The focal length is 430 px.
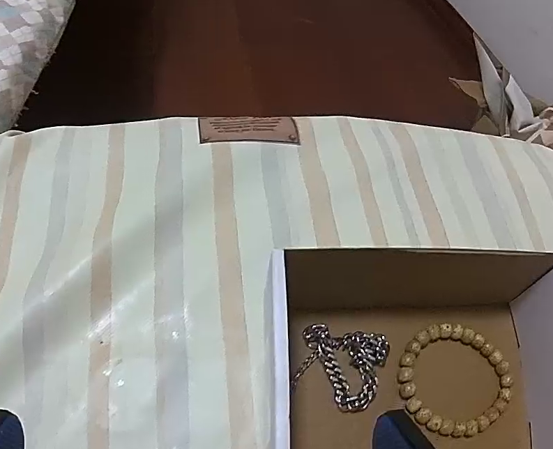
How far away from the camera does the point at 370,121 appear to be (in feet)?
1.137

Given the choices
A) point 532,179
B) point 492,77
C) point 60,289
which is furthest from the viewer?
point 492,77

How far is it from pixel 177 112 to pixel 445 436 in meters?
0.913

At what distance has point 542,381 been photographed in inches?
8.64

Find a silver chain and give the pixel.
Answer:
[350,362]

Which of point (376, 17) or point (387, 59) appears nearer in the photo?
point (387, 59)

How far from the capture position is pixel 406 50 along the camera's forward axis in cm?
122.1

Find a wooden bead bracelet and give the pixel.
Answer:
(455, 380)

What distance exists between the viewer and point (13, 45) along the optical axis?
0.399 meters

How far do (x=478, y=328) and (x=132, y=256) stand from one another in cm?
23.0

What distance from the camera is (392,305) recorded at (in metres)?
0.250

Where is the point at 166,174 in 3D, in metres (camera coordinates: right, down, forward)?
(-0.076, -0.036, 0.293)

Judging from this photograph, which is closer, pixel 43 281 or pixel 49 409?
pixel 49 409

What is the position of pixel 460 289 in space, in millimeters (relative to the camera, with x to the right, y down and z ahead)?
(112, 35, 239)

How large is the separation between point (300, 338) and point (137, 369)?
0.096m

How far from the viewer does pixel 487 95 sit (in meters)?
0.780

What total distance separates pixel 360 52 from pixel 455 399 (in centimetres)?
113.8

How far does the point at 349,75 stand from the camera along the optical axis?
3.635 ft

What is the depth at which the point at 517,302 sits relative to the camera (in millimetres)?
255
